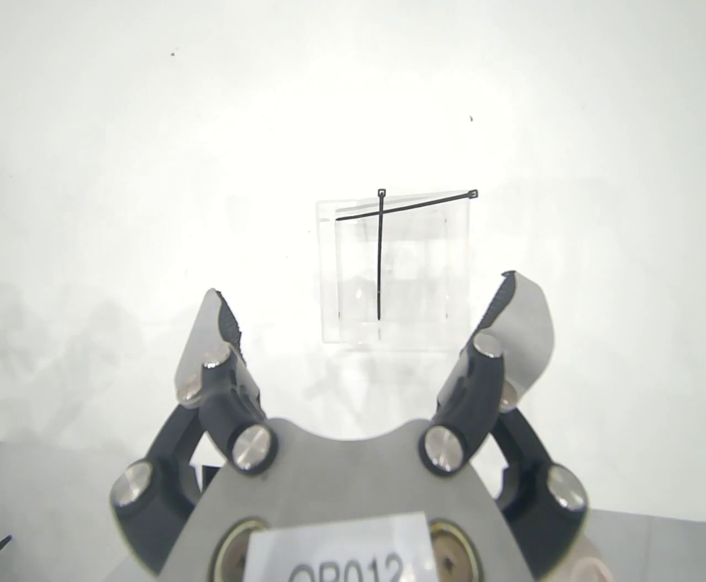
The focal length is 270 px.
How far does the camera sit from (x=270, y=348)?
215 mm

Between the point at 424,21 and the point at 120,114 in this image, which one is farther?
the point at 120,114

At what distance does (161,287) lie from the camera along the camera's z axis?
0.226 meters

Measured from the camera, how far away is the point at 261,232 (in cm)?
20.9

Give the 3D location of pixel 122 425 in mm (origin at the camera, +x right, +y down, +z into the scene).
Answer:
(-234, 147, 240)

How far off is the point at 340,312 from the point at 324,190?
10.0 cm

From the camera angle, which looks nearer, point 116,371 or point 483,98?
point 483,98

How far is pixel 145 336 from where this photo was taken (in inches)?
9.14

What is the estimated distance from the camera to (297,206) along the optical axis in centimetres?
20.3

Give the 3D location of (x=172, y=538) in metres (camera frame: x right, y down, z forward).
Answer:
(-0.048, 0.068, 0.063)

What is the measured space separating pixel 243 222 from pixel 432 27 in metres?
0.204

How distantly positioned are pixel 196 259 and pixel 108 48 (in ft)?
0.643

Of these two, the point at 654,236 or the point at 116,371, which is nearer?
the point at 654,236

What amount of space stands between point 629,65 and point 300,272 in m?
0.267

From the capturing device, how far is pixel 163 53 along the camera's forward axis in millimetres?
205

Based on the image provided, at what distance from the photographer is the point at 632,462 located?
180 mm

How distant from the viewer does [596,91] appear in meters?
0.167
